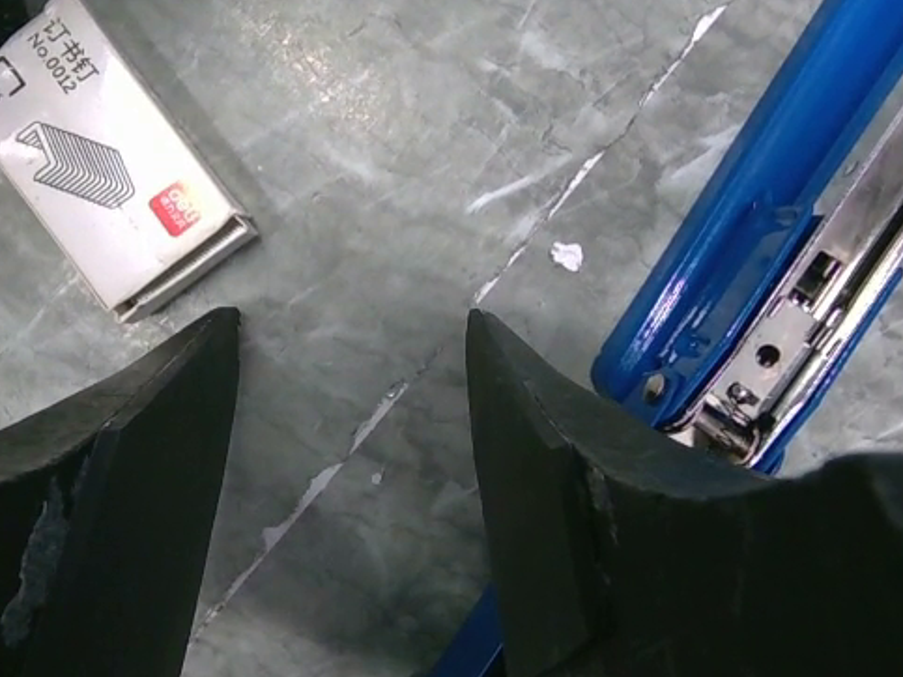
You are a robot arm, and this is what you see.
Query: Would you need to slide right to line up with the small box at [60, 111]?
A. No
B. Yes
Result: A.
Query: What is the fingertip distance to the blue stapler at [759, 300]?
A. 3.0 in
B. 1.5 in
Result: A.
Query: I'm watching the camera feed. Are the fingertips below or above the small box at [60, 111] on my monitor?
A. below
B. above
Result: A.
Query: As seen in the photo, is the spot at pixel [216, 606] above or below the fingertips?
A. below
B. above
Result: A.
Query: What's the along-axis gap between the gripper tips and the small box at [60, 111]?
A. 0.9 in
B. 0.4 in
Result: A.
